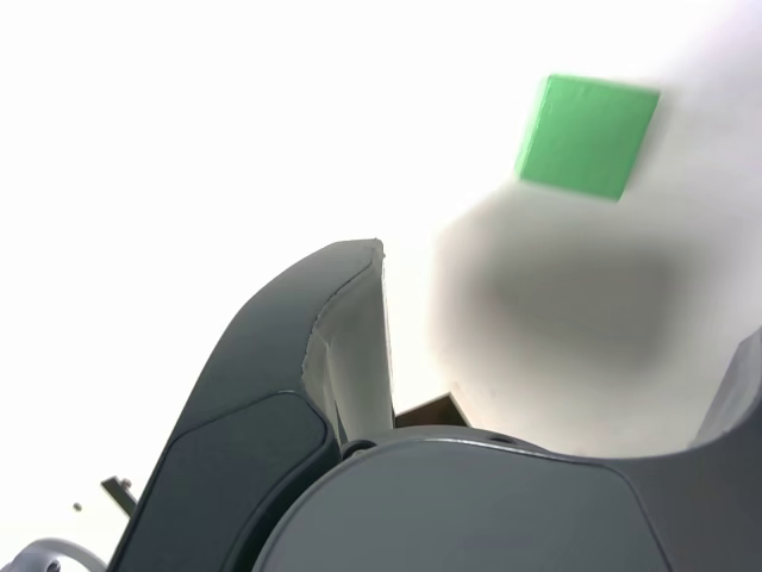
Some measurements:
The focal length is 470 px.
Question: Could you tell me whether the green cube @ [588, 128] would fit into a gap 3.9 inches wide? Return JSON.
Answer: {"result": true}

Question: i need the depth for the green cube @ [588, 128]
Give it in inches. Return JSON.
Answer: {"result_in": 6.8}

